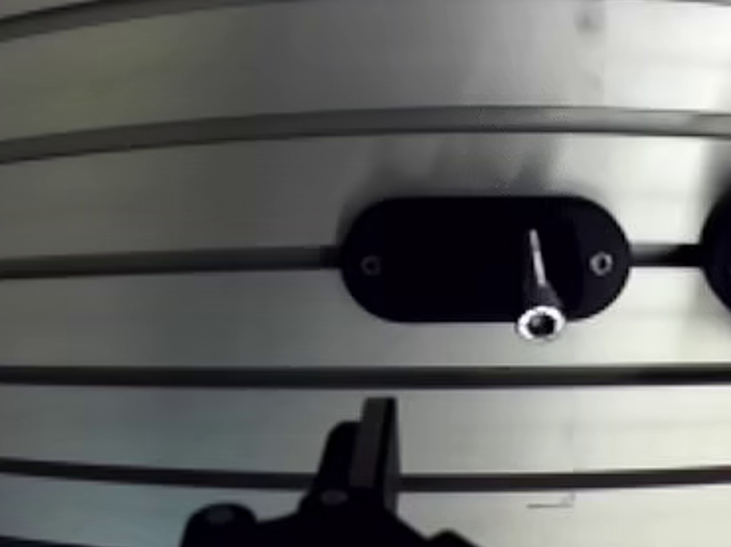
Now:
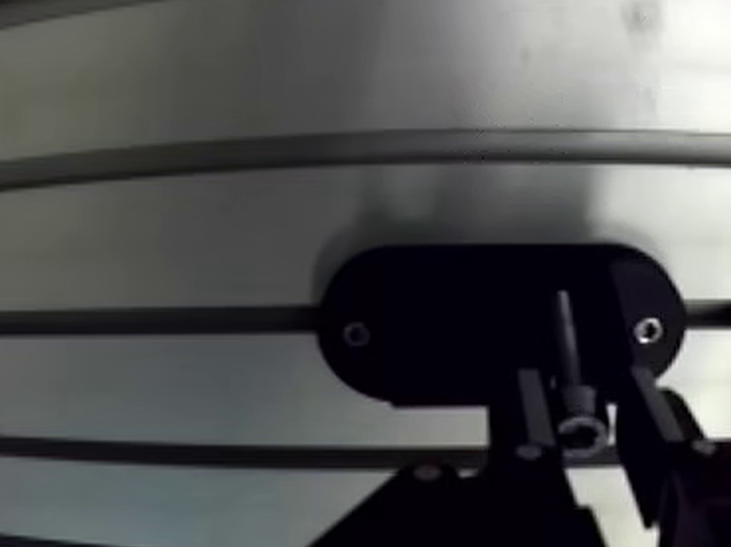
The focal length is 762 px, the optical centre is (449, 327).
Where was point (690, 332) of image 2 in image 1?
[636, 269]
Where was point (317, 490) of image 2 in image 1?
[331, 408]
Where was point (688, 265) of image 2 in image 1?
[632, 213]
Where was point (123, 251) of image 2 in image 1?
[181, 203]
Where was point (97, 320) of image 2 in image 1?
[153, 264]
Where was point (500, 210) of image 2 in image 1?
[482, 170]
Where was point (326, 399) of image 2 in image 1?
[348, 325]
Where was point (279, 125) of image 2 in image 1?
[312, 102]
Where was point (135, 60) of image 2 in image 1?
[199, 50]
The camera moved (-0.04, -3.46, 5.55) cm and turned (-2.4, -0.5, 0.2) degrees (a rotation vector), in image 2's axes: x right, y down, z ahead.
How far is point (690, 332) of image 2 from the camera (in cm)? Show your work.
In image 1: (636, 269)
Lens distortion: too large to triangulate
Depth by eye ≈ 22.2 cm
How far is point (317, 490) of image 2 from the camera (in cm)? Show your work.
In image 1: (331, 408)
Lens distortion: small
Corrected for the turn = (331, 408) rotated by (2.4, 0.5, -0.2) degrees = (338, 376)
Disparity in y = 376 − 490 = -114 px
Pixels from centre = 376 − 327 = 49 px
Depth = (focal length × move down − pixels from centre × move ahead) ÷ disparity = (762 × (-3.46) − 49 × 5.55) ÷ (-114) = (-2636.52 − 271.95) ÷ (-114) = -2908.47 ÷ (-114) = 25.5 cm
